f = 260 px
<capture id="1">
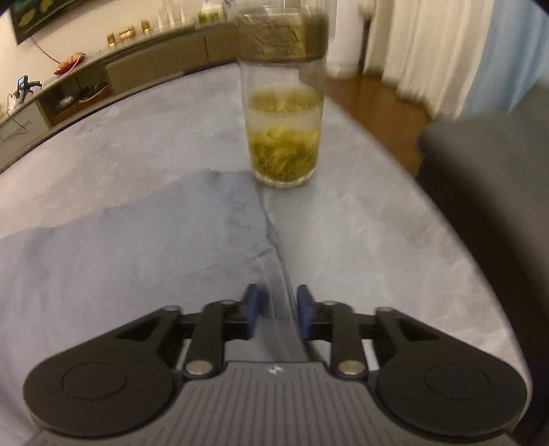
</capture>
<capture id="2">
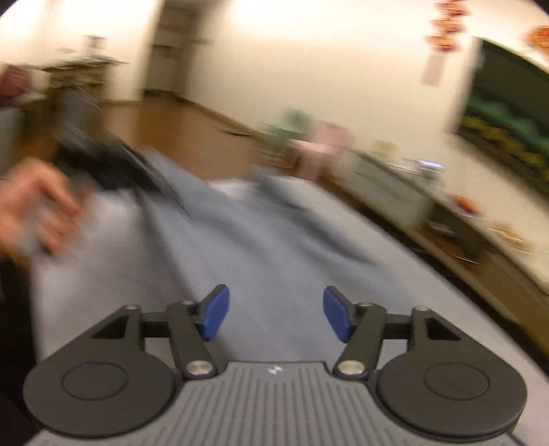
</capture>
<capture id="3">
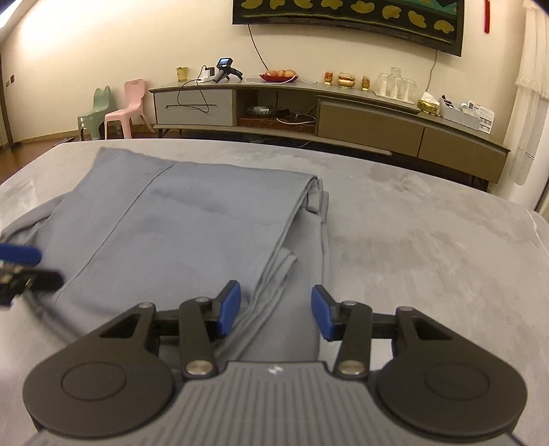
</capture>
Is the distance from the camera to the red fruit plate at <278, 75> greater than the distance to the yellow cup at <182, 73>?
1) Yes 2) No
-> 2
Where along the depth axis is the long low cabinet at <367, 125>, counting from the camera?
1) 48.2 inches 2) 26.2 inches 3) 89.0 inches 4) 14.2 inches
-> 1
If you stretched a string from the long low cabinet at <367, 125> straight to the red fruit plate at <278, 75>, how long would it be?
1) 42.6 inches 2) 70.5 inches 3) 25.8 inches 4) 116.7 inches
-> 3
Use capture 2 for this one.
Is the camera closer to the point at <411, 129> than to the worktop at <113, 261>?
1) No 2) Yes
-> 1
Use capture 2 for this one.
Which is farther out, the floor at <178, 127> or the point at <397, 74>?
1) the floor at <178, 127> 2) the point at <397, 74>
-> 1
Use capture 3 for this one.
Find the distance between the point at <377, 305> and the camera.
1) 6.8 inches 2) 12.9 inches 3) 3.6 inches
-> 1
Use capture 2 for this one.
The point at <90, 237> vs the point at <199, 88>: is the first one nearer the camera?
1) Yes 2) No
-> 1
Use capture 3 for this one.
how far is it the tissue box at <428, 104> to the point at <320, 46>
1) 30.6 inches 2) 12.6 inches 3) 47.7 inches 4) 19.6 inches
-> 1
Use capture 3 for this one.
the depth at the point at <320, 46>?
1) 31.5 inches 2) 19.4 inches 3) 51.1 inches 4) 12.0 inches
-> 3
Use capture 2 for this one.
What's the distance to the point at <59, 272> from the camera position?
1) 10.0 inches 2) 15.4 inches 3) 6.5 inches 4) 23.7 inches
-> 1
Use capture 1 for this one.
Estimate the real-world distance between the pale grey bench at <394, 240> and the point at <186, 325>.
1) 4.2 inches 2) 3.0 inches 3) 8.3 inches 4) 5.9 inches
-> 3
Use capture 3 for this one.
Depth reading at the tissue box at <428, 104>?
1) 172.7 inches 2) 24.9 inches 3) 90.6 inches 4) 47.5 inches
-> 4
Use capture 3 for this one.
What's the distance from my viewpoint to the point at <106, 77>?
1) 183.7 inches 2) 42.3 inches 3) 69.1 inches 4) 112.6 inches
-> 3
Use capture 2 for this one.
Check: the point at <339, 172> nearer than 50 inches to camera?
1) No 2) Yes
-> 1
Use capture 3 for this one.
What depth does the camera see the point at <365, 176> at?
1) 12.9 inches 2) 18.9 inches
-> 1
